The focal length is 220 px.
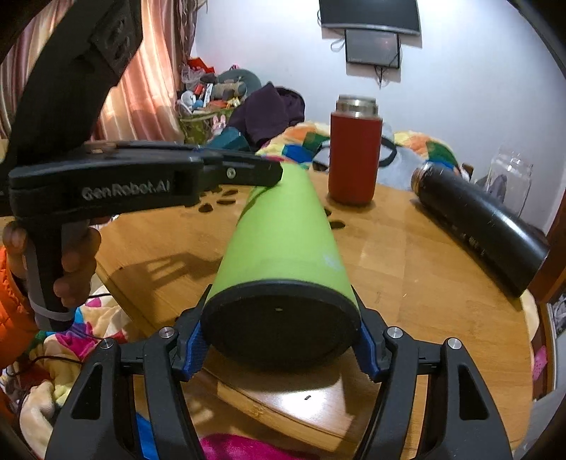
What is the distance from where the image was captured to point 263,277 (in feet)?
0.223

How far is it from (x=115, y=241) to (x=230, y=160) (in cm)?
20.2

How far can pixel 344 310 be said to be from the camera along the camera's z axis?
0.230ft

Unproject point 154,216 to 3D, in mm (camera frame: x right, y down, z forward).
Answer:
(-163, -25, 253)

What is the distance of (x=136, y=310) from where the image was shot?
0.136 m

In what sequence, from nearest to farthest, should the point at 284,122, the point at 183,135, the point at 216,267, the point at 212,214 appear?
the point at 216,267 → the point at 212,214 → the point at 284,122 → the point at 183,135

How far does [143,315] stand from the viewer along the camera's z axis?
133 mm

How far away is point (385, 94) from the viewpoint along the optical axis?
1.243 m

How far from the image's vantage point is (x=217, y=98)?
1603 millimetres

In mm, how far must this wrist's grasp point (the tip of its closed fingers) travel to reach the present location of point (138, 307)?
112

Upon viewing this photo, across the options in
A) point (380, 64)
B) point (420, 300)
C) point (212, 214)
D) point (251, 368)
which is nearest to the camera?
point (251, 368)

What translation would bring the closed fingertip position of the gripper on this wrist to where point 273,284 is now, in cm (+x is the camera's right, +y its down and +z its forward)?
(-0.2, -2.1, -6.4)

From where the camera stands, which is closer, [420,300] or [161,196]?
[161,196]

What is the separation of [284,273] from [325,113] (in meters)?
1.851

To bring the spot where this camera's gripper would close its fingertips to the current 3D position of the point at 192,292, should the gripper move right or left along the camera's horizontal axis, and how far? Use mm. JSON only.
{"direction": "left", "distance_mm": 65}

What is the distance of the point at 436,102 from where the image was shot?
1061mm

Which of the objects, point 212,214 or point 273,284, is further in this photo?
point 212,214

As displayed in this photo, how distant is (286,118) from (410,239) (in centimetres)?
88.5

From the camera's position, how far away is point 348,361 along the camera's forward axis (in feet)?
0.346

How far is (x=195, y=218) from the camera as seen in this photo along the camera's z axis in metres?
0.244

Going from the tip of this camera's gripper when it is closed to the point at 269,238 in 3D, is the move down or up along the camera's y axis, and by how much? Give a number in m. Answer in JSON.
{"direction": "up", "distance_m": 0.035}

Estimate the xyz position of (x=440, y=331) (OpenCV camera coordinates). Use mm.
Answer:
(114, 68, 111)

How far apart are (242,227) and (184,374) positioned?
73 mm

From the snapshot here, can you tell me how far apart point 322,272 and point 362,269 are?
10.8 cm

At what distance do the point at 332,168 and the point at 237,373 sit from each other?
0.753 ft

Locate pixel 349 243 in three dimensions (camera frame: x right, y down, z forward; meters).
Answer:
(0.066, 0.008, 0.194)

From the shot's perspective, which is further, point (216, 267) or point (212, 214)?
point (212, 214)
